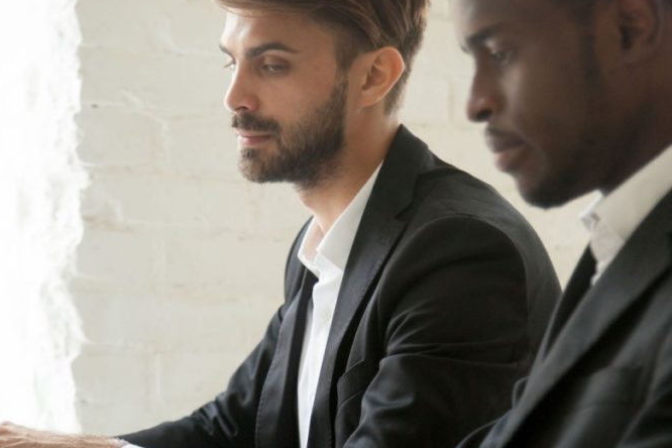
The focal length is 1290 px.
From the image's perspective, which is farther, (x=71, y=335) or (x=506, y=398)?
(x=71, y=335)

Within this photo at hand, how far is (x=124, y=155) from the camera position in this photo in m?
1.97

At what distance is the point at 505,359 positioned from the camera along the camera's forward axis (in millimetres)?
1375

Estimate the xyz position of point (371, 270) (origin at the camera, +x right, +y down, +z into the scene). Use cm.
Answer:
(4, 5, 148)

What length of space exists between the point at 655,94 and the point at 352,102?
0.80 meters

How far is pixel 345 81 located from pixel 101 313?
553 mm

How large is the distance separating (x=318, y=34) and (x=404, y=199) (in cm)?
29

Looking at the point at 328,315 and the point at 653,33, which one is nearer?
the point at 653,33

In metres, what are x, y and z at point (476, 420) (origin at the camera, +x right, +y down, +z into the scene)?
(0.15, 0.20, 1.32)

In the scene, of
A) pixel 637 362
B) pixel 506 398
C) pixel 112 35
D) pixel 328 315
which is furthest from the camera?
pixel 112 35

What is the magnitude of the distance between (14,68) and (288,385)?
823 mm

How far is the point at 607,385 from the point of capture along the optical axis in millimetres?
835

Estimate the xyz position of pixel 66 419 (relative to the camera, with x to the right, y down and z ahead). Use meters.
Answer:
(-0.41, 0.30, 1.97)

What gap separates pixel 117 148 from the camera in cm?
197

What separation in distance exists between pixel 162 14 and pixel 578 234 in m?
0.78

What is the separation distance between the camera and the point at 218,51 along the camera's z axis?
2.02 m

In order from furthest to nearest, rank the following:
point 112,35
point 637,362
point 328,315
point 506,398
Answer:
point 112,35, point 328,315, point 506,398, point 637,362

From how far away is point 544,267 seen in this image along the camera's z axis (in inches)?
57.9

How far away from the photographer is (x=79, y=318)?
1958 mm

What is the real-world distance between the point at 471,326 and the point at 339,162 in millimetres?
409

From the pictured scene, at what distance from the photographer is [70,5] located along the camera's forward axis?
1.97m

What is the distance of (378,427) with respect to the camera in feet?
4.28

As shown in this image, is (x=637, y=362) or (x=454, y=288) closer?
(x=637, y=362)
